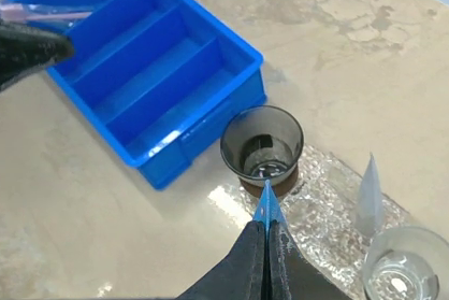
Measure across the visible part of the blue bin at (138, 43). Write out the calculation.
True size ≈ 19.7 cm
Edge pixels: (75, 103), (194, 0)
Size in pixels = √((194 - 75)² + (103 - 0)²) = 157 px
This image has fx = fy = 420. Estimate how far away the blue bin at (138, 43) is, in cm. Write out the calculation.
Distance from the camera = focal length × true size / size in pixels = 420 × 19.7 / 157 = 52.7 cm
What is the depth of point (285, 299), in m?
0.081
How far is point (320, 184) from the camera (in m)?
0.510
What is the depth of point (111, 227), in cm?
51.8
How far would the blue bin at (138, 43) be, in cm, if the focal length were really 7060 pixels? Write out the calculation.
Distance from the camera = focal length × true size / size in pixels = 7060 × 19.7 / 157 = 885.9 cm
